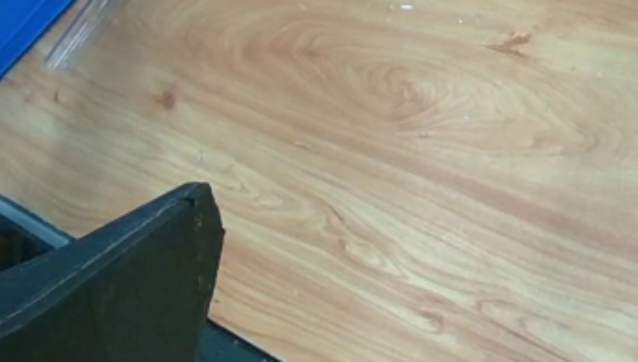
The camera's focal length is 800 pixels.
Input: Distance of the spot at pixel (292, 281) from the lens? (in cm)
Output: 47.1 centimetres.
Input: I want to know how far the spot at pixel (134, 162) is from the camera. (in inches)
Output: 22.8 inches.
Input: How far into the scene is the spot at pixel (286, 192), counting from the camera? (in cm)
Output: 48.3 centimetres.
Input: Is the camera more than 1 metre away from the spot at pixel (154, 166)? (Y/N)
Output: N.
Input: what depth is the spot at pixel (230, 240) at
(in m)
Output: 0.508 metres.
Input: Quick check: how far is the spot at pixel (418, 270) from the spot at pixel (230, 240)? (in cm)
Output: 13.9 centimetres.
